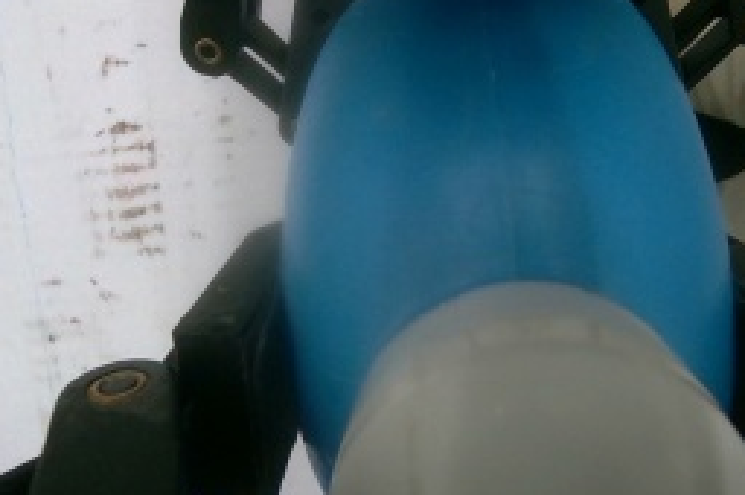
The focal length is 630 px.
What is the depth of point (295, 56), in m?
0.127
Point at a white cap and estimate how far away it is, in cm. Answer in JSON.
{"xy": [542, 452], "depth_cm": 5.5}
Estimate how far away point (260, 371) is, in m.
0.075
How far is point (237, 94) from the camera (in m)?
0.331
